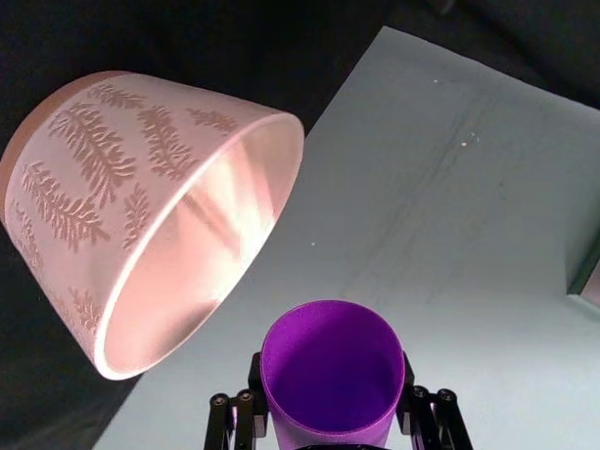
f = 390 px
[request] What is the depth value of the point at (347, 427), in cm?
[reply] 16.6 centimetres.
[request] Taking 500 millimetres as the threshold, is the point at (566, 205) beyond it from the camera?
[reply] Yep.
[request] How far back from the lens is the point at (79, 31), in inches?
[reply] 5.6 inches.
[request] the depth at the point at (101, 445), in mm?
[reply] 723 millimetres.
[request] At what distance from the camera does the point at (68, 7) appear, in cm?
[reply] 13.4 centimetres.
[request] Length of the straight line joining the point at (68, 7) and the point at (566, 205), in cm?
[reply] 82.6 centimetres.
